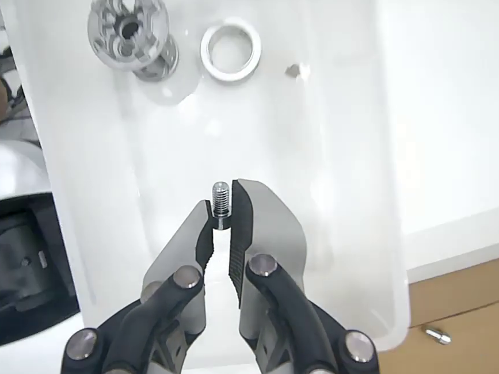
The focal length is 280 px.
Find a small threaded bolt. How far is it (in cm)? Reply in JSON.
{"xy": [221, 191], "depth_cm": 11.8}
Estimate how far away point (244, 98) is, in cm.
23.9
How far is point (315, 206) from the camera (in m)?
0.241
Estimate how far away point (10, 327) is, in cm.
53.3
